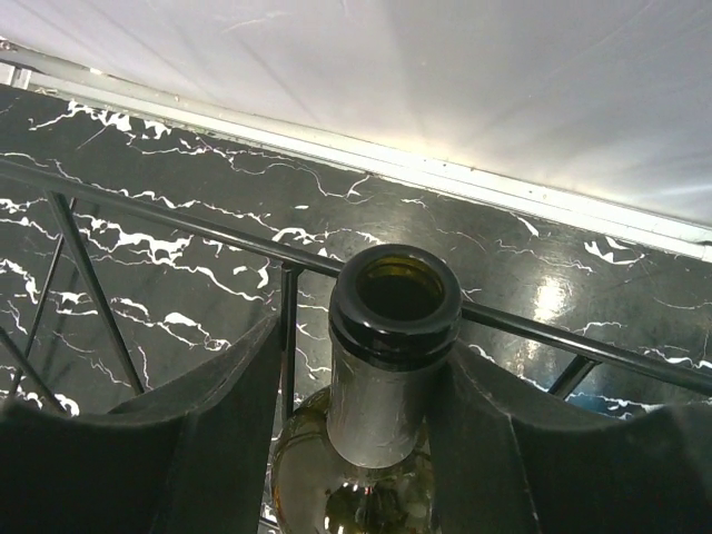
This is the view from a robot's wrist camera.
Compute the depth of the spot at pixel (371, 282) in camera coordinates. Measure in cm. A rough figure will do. 11 centimetres.
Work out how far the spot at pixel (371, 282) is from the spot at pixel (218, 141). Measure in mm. 286 millimetres.
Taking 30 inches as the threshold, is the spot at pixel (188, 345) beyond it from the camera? No.
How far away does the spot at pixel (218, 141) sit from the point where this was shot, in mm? 349 millimetres.
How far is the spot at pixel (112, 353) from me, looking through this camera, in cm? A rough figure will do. 35 centimetres.
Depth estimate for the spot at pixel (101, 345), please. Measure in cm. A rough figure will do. 36 centimetres.
